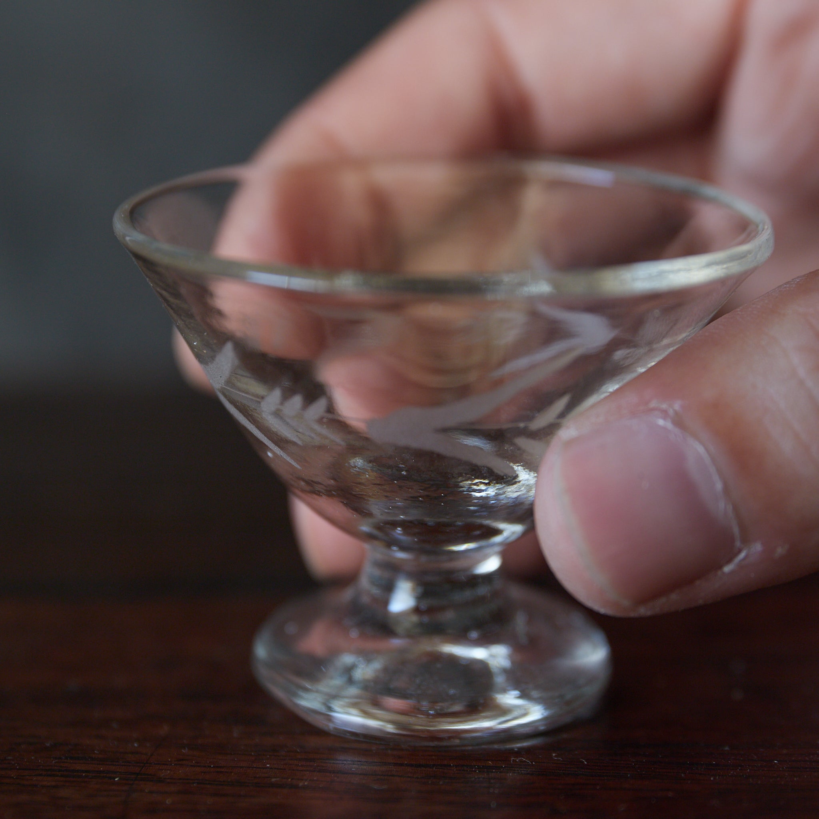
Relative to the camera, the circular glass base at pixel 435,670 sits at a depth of 133 millimeters.
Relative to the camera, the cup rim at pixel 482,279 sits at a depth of 106 millimeters.
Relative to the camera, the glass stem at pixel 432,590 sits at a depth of 138 millimeters.
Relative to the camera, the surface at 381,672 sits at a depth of 133 millimeters.
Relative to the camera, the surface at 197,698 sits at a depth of 136 millimeters.
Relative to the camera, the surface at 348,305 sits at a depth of 108 millimeters.
